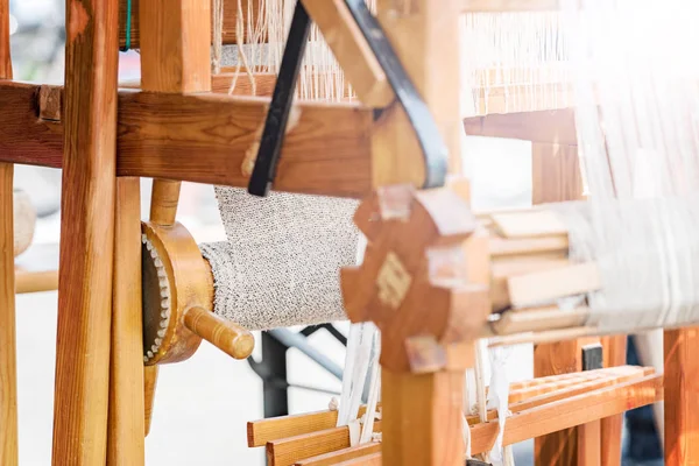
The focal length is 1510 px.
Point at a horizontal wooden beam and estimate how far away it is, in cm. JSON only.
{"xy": [527, 126], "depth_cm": 295.5}
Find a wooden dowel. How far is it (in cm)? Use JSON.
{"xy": [149, 394], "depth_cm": 257.1}
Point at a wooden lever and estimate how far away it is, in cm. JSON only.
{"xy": [220, 332], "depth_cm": 207.6}
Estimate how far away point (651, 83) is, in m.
1.785
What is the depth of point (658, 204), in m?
1.684
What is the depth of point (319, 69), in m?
2.378
